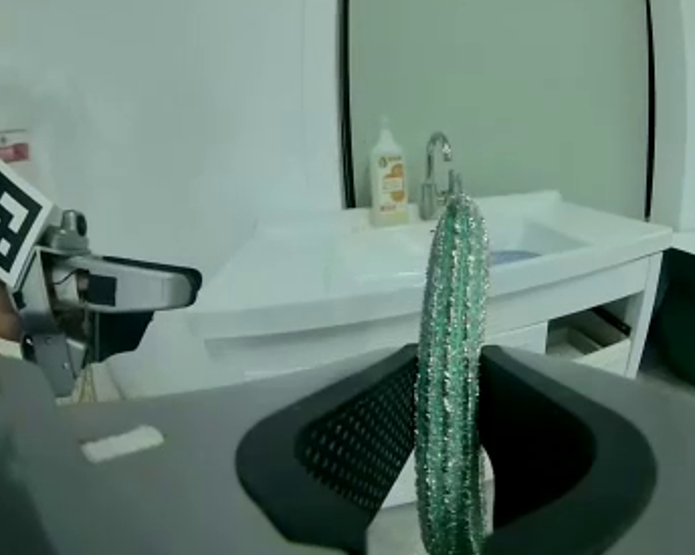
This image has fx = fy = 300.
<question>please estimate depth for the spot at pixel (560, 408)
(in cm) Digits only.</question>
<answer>6.0</answer>
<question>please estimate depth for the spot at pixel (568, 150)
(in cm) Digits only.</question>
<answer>92.7</answer>
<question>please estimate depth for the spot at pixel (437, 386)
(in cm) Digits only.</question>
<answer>9.6</answer>
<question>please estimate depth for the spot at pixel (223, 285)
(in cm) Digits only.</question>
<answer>57.7</answer>
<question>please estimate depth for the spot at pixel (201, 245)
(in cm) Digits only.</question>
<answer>98.6</answer>
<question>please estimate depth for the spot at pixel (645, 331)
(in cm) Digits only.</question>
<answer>56.5</answer>
